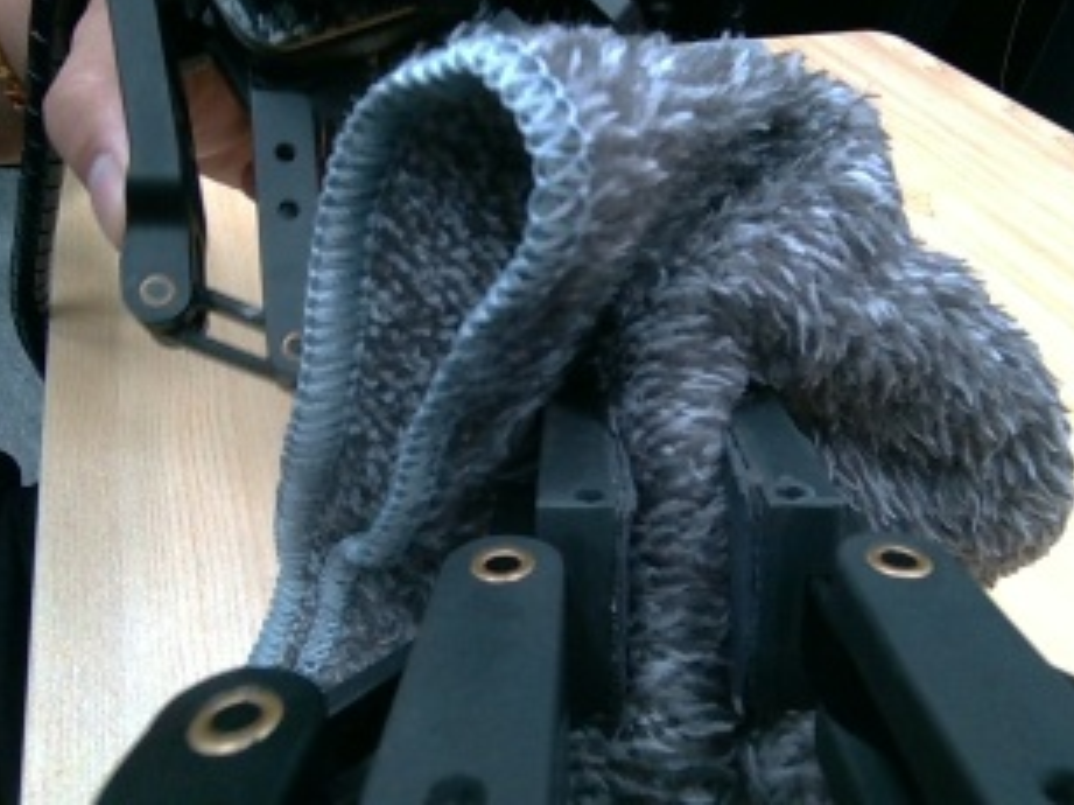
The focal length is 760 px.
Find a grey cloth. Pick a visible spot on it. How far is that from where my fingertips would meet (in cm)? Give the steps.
Where the fingertips would meet: at (653, 429), depth ≈ 11.2 cm
Grey cloth: at (764, 295), depth ≈ 8.9 cm
Forward = object depth - fingertip depth = 8.9 - 11.2 = -2.3 cm
Right of the fingertips ≈ 1.1 cm
Down from the fingertips ≈ -1.7 cm
Distance = √(forward² + right² + down²) = √((-2.3)² + 1.1² + (-1.7)²) = 3.1 cm
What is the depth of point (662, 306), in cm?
9.0
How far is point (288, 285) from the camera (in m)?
0.123
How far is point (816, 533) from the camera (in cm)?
7.4
